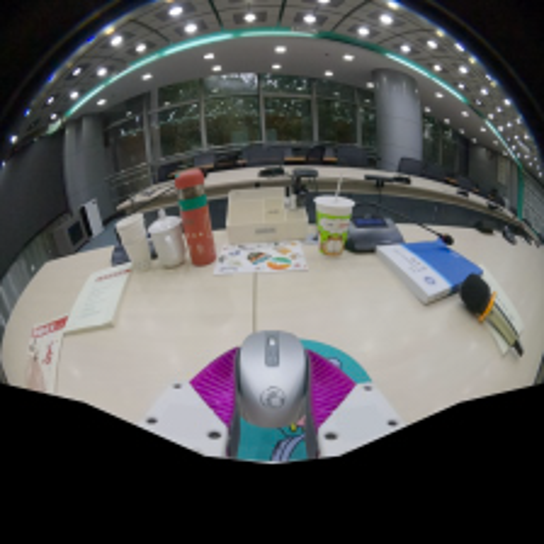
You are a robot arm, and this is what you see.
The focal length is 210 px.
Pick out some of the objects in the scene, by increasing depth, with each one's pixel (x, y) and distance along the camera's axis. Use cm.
- teal mouse pad: [256, 443], 17.5 cm
- green and white cup: [333, 212], 42.5 cm
- red thermos bottle: [195, 217], 43.0 cm
- white lidded mug: [166, 234], 43.4 cm
- white paper cup: [139, 253], 46.2 cm
- sticker sheet: [251, 258], 51.0 cm
- beige storage box: [261, 214], 57.6 cm

